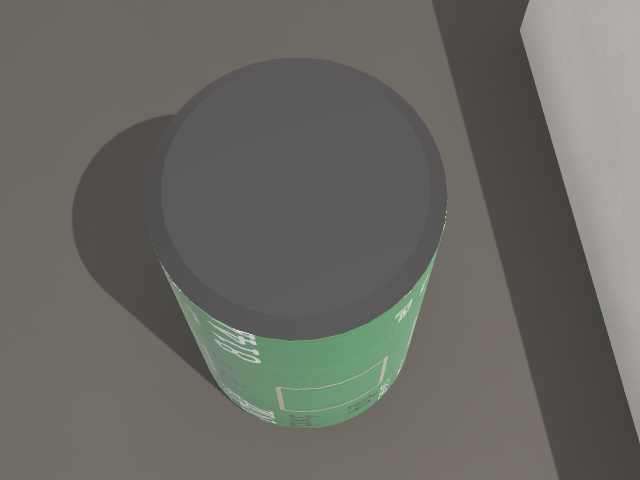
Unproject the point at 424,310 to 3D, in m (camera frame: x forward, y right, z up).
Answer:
(0.360, 0.033, -0.022)

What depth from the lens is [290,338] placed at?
0.236 m

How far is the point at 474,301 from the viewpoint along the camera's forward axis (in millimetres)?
361

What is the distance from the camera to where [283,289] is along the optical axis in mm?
236

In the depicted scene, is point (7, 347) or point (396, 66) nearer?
point (7, 347)

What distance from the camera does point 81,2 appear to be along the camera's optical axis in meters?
0.397

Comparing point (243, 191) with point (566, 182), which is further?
point (566, 182)

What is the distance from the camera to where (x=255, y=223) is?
24.1 centimetres

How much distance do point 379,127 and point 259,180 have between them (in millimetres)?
29

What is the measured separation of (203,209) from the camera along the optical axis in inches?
9.52

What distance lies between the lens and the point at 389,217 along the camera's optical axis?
0.241 m

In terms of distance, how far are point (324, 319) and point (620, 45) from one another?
121 mm

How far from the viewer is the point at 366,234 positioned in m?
0.240

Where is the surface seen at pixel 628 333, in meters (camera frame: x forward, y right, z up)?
(0.337, 0.092, -0.028)

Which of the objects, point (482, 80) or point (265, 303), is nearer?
point (265, 303)

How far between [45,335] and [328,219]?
151mm

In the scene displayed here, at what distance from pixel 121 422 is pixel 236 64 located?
12.7 cm
